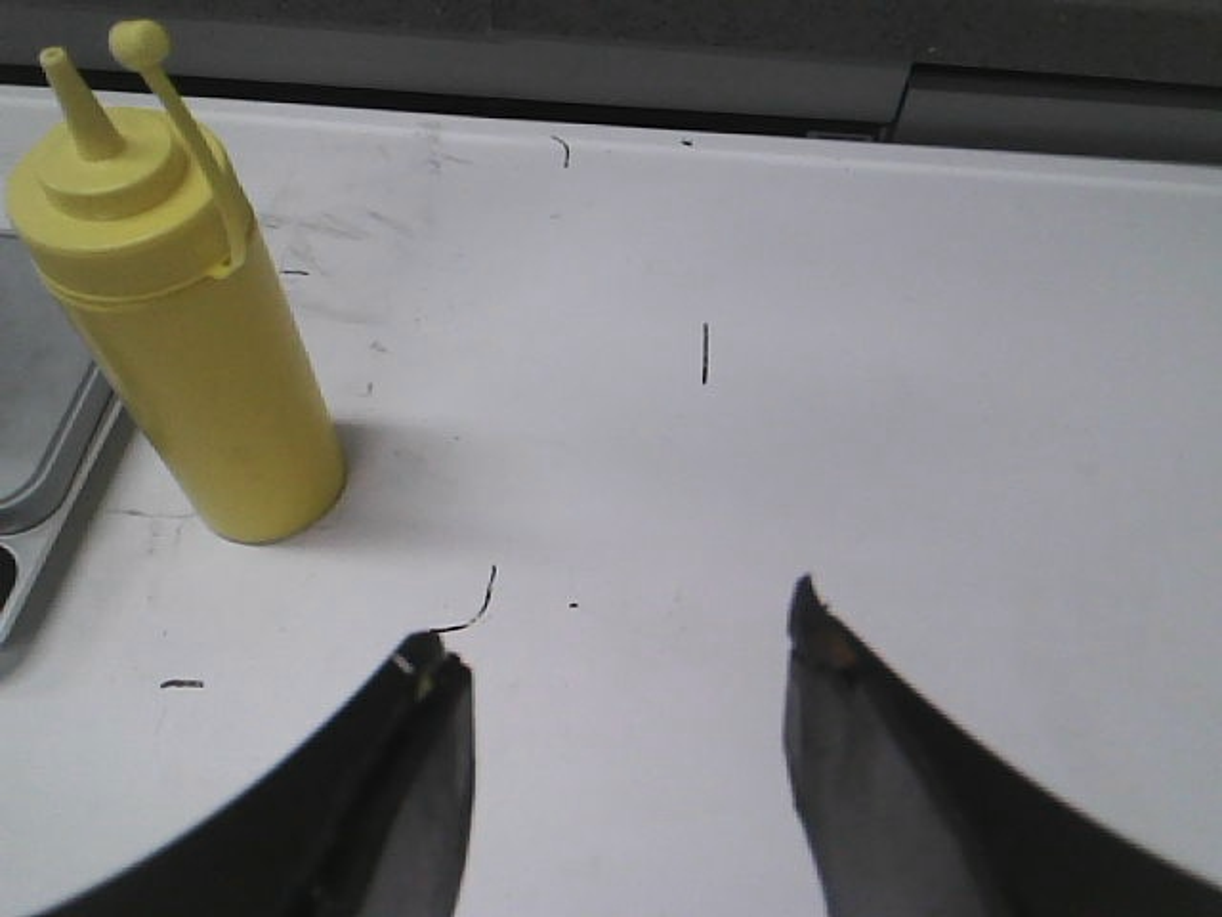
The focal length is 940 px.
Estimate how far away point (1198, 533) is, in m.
0.396
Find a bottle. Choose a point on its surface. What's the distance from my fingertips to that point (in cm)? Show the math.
Where the fingertips would meet: pixel (629, 694), depth ≈ 11.7 cm
Bottle: pixel (128, 209), depth ≈ 25.5 cm
Ahead = object depth − fingertip depth = 25.5 − 11.7 = 13.8 cm
Right of the fingertips ≈ -13.1 cm
Down from the fingertips ≈ -9.3 cm
Total distance = √(ahead² + right² + down²) = √(13.8² + (-13.1)² + (-9.3)²) = 21.2 cm
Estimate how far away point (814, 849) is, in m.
0.103
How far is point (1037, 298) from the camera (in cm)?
47.2
